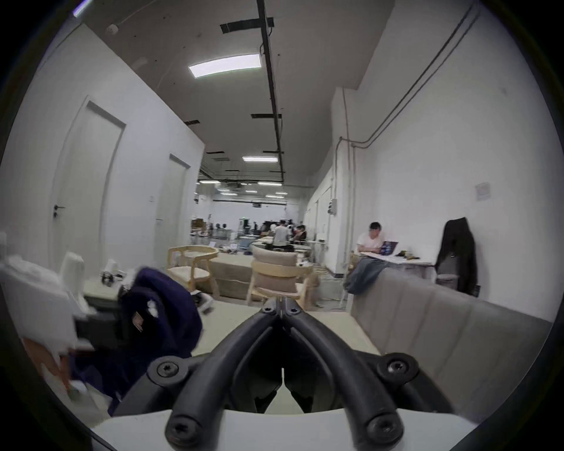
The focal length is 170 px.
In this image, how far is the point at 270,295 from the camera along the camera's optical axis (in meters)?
1.39

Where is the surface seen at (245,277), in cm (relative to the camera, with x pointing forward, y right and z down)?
(202.7, -46.0, 64.5)

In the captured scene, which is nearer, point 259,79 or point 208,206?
point 259,79

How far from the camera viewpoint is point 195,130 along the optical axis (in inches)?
242.30

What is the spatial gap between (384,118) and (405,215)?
2.07m

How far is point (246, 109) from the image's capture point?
16.551 ft

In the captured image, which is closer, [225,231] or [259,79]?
[259,79]

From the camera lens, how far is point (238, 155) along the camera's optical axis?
29.156 ft

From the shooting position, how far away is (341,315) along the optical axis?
927 millimetres

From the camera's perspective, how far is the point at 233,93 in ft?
13.67

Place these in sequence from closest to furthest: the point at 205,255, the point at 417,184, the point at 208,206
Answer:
the point at 205,255
the point at 417,184
the point at 208,206

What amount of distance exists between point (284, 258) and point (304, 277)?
0.992ft

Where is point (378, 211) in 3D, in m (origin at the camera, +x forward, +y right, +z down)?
(2.994, 1.945, -0.300)

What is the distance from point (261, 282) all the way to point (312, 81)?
527.5 cm

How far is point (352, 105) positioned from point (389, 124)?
1882 mm

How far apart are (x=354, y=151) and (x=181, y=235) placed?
4526 mm

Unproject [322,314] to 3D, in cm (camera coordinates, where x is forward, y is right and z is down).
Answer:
(96.6, 25.9, 56.8)

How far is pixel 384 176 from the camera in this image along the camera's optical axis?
2.75 meters

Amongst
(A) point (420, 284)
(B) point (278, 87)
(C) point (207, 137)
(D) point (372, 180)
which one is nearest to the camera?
(A) point (420, 284)

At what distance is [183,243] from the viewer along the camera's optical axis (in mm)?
3418

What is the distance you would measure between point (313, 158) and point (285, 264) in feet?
28.28

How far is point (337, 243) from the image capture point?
366.2cm

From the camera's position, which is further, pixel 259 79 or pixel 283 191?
pixel 283 191
